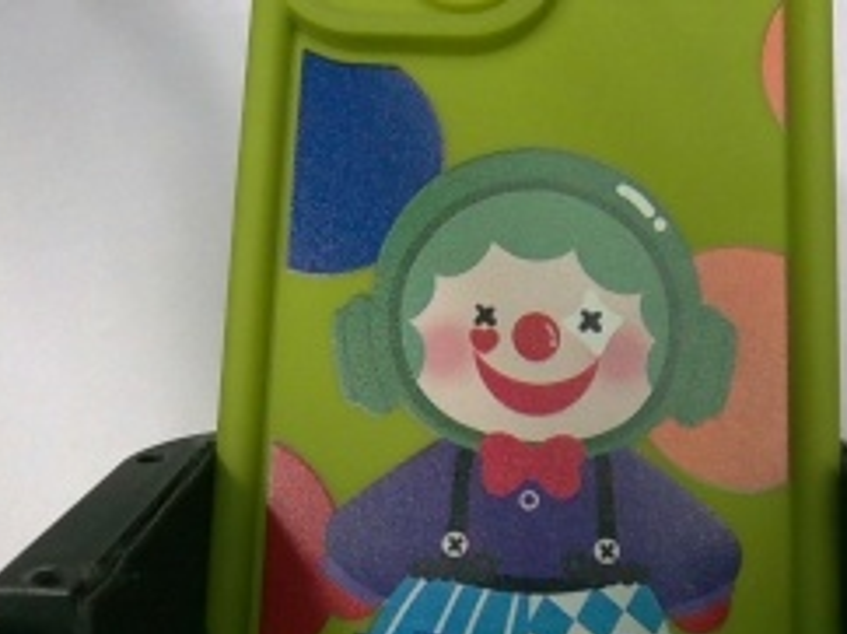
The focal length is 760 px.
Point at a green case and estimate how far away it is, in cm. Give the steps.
Position in the image: (526, 569)
Opposite edges: (222, 420), (834, 420)
Apparent span = 834 − 222 = 612 px
Actual span ≈ 6.6 cm
Distance = focal length × actual span / apparent span = 760 × 6.6 / 612 = 8.2 cm
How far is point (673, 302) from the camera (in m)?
0.084
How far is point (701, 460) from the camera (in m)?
0.082
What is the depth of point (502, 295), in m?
0.084
